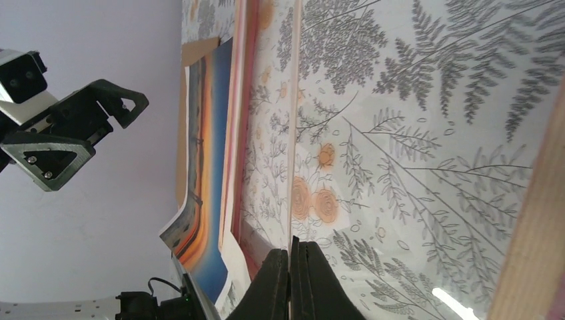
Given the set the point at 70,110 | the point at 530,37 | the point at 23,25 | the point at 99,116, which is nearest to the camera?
the point at 530,37

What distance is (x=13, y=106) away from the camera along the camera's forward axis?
30.3 centimetres

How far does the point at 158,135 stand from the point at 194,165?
0.893ft

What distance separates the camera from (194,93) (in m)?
0.591

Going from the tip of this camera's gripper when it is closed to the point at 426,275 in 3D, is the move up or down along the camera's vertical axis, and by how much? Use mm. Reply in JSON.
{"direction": "down", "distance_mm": 27}

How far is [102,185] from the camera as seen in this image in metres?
0.754

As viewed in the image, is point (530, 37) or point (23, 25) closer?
point (530, 37)

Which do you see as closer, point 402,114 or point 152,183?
point 402,114

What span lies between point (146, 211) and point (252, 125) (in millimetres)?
621

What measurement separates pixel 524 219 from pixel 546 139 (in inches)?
1.38

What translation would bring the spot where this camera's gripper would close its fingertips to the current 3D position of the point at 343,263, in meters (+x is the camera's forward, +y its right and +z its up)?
(0.115, 0.042, -0.040)

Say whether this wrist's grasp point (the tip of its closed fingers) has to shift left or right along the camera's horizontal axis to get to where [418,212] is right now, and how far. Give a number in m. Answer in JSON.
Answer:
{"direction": "right", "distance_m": 0.072}

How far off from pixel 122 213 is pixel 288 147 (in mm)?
705

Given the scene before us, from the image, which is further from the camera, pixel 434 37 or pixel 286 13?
pixel 286 13

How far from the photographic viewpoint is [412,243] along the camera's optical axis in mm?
160

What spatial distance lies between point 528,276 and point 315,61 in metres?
0.194

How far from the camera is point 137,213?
812 mm

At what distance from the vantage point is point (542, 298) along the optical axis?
97 mm

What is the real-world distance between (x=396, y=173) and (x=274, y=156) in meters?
0.154

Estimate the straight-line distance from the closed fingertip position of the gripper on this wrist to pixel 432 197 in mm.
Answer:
94

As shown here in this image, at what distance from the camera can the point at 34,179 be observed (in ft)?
0.966

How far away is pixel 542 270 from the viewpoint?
0.095 metres

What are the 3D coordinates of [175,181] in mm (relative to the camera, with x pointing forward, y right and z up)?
(847, -321, -57)

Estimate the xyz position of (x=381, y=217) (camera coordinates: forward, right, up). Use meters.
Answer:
(0.179, 0.061, -0.034)

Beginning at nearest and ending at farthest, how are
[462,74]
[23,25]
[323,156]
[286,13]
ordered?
[462,74] → [323,156] → [286,13] → [23,25]

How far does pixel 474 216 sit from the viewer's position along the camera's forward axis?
131 millimetres

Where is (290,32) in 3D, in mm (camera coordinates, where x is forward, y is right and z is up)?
(271, 7, 124)
